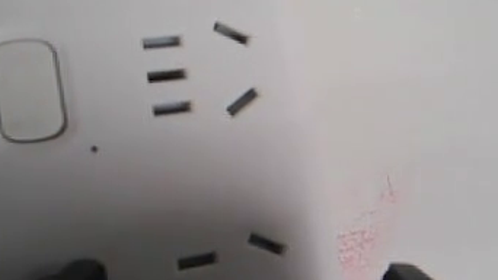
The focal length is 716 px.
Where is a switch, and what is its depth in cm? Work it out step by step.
Location: (28, 89)
Endpoints: (21, 40), (34, 141)
Apparent size = √((34 − 21)² + (141 − 40)²) = 102 px
Actual size ≈ 1.7 cm
Distance from the camera = focal length × actual size ÷ apparent size = 716 × 1.7 ÷ 102 = 11.9 cm
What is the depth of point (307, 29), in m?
0.178
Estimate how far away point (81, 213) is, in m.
0.125
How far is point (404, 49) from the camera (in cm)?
18.8
